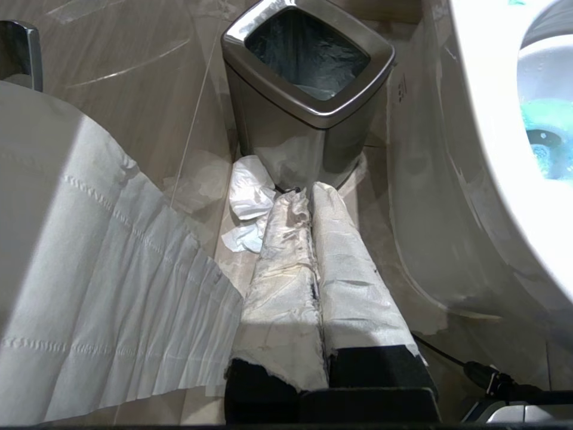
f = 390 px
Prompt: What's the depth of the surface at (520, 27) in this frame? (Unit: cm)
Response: 41 centimetres

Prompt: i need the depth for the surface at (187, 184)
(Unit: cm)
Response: 50 centimetres

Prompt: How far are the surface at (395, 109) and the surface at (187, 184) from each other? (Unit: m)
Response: 0.47 metres

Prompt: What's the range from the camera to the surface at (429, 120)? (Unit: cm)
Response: 56 centimetres

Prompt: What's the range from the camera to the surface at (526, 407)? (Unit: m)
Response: 0.41 metres

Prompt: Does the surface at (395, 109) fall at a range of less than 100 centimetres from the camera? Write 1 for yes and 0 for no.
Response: 1

